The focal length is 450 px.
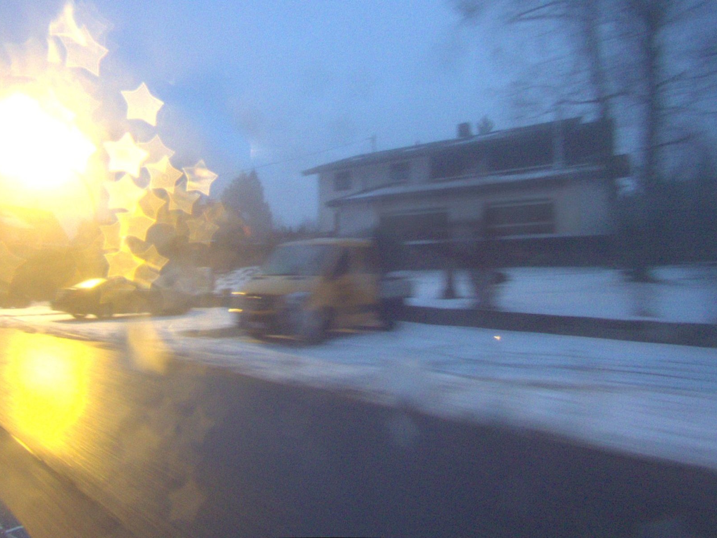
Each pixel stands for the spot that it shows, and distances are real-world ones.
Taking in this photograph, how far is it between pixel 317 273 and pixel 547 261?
16176 mm

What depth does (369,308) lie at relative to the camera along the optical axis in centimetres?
1046

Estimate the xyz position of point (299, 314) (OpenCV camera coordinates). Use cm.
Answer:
(-114, 84, 852)

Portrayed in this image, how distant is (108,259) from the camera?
83.8ft

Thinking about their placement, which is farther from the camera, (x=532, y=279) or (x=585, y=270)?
(x=585, y=270)

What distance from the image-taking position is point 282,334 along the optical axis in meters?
8.66

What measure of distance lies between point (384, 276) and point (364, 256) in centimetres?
79

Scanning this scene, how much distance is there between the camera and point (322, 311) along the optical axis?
9010 millimetres

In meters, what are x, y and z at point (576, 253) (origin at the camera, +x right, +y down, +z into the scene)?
(10.41, -0.72, 22.12)

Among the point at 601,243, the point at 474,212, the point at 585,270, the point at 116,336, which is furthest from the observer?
the point at 601,243

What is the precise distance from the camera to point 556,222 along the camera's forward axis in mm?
21397

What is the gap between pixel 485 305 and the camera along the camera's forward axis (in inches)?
471

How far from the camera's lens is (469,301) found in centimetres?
1320

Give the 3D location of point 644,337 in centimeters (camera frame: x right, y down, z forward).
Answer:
(584, 137, 952)

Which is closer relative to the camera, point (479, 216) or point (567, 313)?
point (567, 313)

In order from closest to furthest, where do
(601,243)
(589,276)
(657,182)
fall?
(657,182), (589,276), (601,243)

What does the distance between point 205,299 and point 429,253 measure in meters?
12.0

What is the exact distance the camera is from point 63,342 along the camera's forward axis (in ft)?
32.6

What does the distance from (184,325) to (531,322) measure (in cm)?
958

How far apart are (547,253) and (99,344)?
1938 cm

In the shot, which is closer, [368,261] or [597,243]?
[368,261]

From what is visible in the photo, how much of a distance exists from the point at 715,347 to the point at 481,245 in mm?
5005

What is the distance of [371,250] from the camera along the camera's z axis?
35.7 feet
